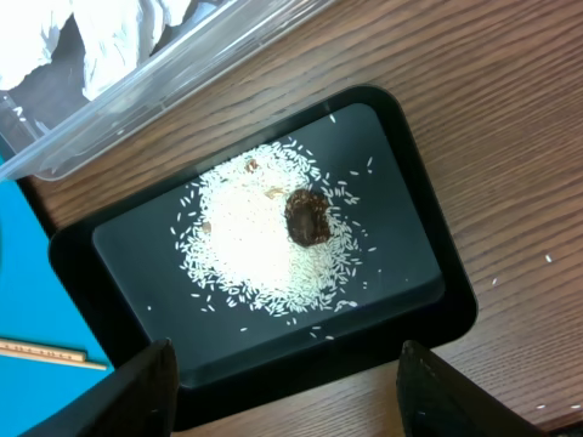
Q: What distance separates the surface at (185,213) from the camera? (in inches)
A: ~12.2 in
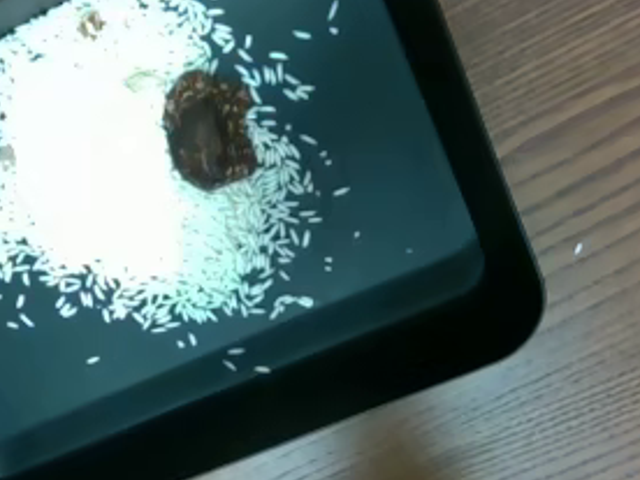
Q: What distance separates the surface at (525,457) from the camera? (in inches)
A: ~13.6 in
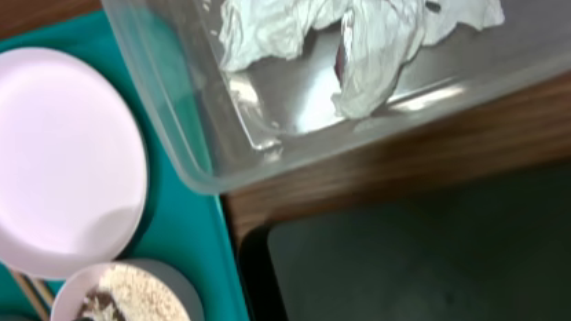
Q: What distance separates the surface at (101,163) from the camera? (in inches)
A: ~14.5 in
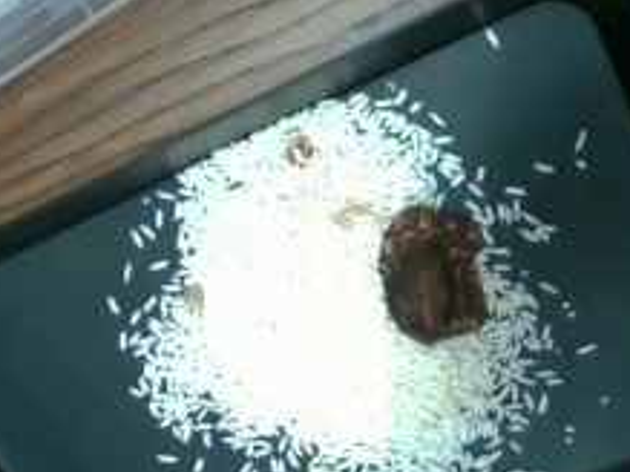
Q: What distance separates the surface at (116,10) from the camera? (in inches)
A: ~11.8 in
